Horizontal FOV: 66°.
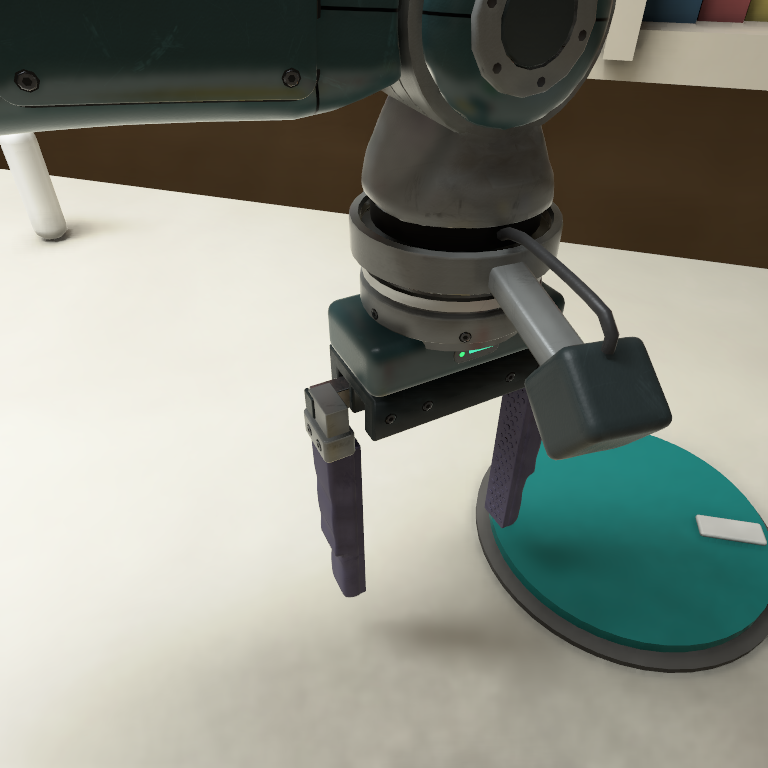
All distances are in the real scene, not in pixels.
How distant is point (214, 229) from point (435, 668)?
0.60 m

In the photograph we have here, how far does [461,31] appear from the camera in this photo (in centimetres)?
13.3

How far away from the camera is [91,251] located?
0.69 metres

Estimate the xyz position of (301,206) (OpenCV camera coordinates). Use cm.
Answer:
(-20.2, -43.5, 144.5)

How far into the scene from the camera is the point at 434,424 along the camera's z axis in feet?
1.50

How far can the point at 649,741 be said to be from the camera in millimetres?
283

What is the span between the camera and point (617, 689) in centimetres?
30.2

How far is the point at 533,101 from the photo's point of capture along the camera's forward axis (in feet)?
0.49

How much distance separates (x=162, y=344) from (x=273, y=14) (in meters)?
0.46

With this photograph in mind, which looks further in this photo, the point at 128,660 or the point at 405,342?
the point at 128,660

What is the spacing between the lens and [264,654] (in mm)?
315

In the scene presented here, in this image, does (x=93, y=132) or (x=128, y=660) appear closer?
(x=128, y=660)

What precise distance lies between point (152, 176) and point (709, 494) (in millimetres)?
1526

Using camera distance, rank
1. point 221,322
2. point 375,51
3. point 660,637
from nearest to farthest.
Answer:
point 375,51 → point 660,637 → point 221,322

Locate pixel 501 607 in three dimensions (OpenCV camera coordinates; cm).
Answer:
(6.7, 12.8, 33.7)

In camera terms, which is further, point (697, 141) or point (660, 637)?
point (697, 141)

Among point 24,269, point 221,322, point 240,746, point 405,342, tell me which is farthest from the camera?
point 24,269

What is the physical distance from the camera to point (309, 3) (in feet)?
0.41

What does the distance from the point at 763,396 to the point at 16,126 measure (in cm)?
53.7

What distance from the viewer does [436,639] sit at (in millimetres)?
322

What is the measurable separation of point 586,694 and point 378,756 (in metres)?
0.11

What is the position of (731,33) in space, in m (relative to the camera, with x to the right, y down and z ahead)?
(0.359, -0.362, 0.608)

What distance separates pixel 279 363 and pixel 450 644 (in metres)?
0.29
